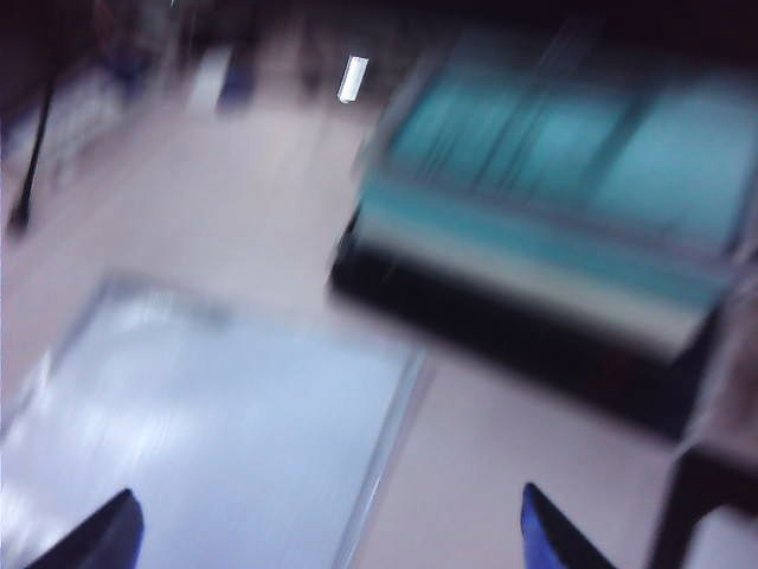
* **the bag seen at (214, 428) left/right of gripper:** left
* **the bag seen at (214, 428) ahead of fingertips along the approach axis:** 22.4 cm
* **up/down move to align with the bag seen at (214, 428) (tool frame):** down: 22.4 cm
